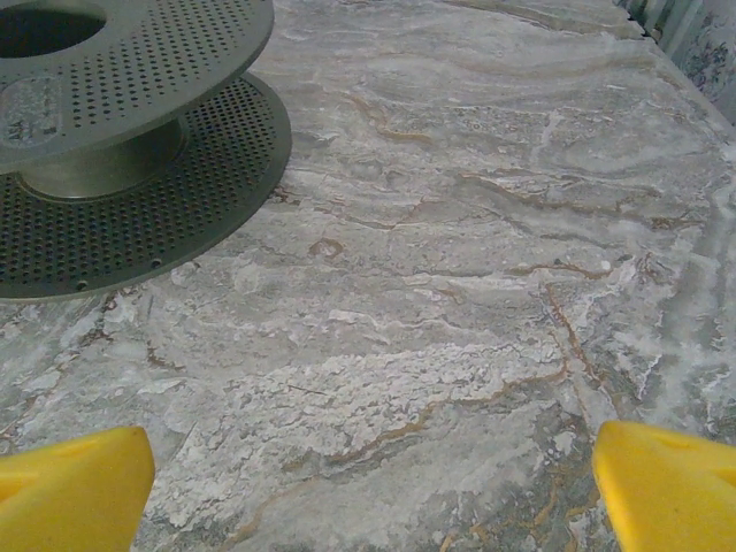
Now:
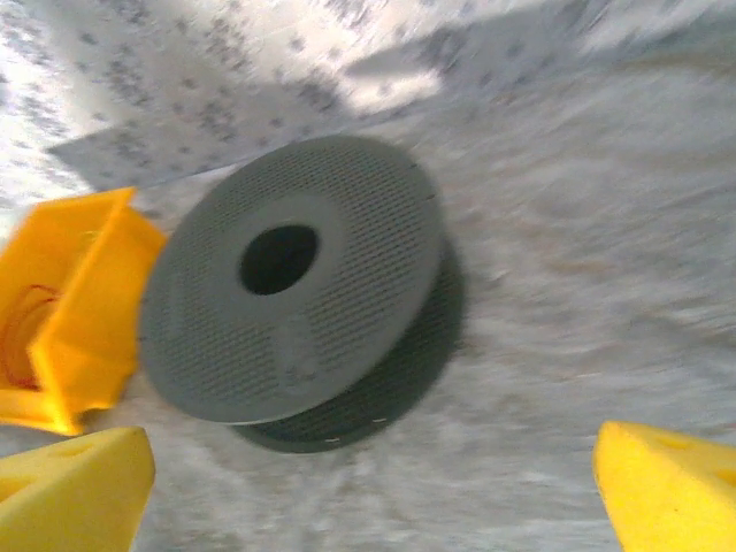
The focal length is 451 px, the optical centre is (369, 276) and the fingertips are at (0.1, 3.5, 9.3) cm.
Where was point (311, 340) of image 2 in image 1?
[63, 98]
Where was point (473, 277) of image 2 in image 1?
[301, 136]
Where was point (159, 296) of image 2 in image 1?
out of view
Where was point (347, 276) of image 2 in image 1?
[141, 46]
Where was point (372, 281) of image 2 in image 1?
[175, 52]
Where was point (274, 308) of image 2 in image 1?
[13, 69]
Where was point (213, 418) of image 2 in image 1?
out of view
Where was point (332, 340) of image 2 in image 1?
[98, 99]
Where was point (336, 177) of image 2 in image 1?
out of view
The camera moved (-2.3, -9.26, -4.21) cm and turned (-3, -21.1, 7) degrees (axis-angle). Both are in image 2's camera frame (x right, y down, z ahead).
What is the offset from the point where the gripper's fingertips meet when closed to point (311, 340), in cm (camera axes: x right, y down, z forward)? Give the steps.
In image 1: (63, 98)
Lens distortion: small
Without the rotation = (63, 98) rotated by (3, 21.1, -7) degrees = (244, 125)
Shift in y = 125 - 340 = -215 px
Pixels from centre = 125 - 276 = -151 px
Depth = (focal length × move down - pixels from centre × move ahead) / shift = (451 × (-9.26) - (-151) × (-4.21)) / (-215) = (-4176.26 - 635.71) / (-215) = -4811.97 / (-215) = 22.4 cm
Right of the camera = (x - centre x) × depth / focal length = (311 - 369) × 22.4 / 451 = -2.9 cm
Down from the camera = (y - centre y) × depth / focal length = (340 - 276) × 22.4 / 451 = 3.2 cm
From the fingertips = (right, down, depth) - fingertips = (-2.9, 3.2, 22.4) - (0.1, 3.5, 9.3) = (-3.0, -0.3, 13.1) cm
Would the fingertips close on that exact spot? no
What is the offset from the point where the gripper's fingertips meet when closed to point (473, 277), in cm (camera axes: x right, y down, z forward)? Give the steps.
In image 1: (301, 136)
Lens distortion: small
Without the rotation = (301, 136) rotated by (3, 21.1, -7) degrees = (450, 108)
Shift in y = 108 - 277 = -169 px
Pixels from centre = 108 - 276 = -168 px
Depth = (focal length × move down - pixels from centre × move ahead) / shift = (451 × (-9.26) - (-168) × (-4.21)) / (-169) = (-4176.26 - 707.28) / (-169) = -4883.54 / (-169) = 28.9 cm
Right of the camera = (x - centre x) × depth / focal length = (473 - 369) × 28.9 / 451 = 6.7 cm
Down from the camera = (y - centre y) × depth / focal length = (277 - 276) × 28.9 / 451 = 0.1 cm
From the fingertips = (right, down, depth) - fingertips = (6.7, 0.1, 28.9) - (0.1, 3.5, 9.3) = (6.6, -3.4, 19.6) cm
Would the fingertips close on that exact spot? no
